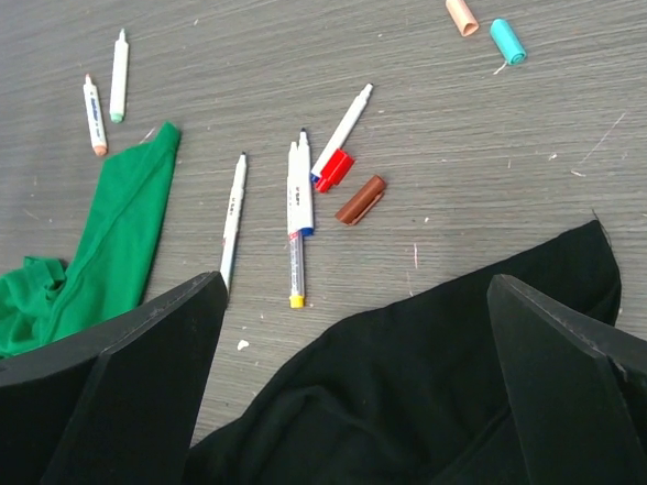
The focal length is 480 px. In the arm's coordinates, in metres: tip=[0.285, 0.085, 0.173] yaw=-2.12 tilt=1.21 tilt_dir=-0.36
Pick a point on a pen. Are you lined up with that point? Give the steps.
Pen: at (360, 102)
Where the gripper would land if lowered straight down: (474, 322)
Error right in the picture ≈ -0.071 m
Error up in the picture ≈ 0.163 m
Picture right, in the arm's axes = (cos(yaw), sin(yaw)) = (cos(-2.12), sin(-2.12)) = (-0.522, -0.853)
Picture up, in the arm's axes = (-sin(yaw), cos(yaw)) = (0.853, -0.522)
Move = error right * picture right + error up * picture up = -0.071 * (-0.522, -0.853) + 0.163 * (0.853, -0.522) = (0.176, -0.025) m
Goal = tip + move = (0.285, 0.085) + (0.176, -0.025) = (0.461, 0.060) m
Distance to move = sqrt(0.176^2 + (-0.025)^2) = 0.178 m
Lined up (within 0.02 m)? 0.178 >= 0.02, so no
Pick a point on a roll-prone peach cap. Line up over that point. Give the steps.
Roll-prone peach cap: at (460, 14)
Where the gripper would land if lowered straight down: (474, 322)
Error right in the picture ≈ 0.009 m (as if seen from straight overhead; perspective puts the point's pixel left of the landing spot)
Error up in the picture ≈ 0.206 m
Picture right, in the arm's axes = (cos(yaw), sin(yaw)) = (cos(-2.12), sin(-2.12)) = (-0.522, -0.853)
Picture up, in the arm's axes = (-sin(yaw), cos(yaw)) = (0.853, -0.522)
Move = error right * picture right + error up * picture up = 0.009 * (-0.522, -0.853) + 0.206 * (0.853, -0.522) = (0.171, -0.115) m
Goal = tip + move = (0.285, 0.085) + (0.171, -0.115) = (0.456, -0.030) m
Distance to move = sqrt(0.171^2 + (-0.115)^2) = 0.206 m
Already lined up (within 0.02 m)? 0.206 >= 0.02, so no
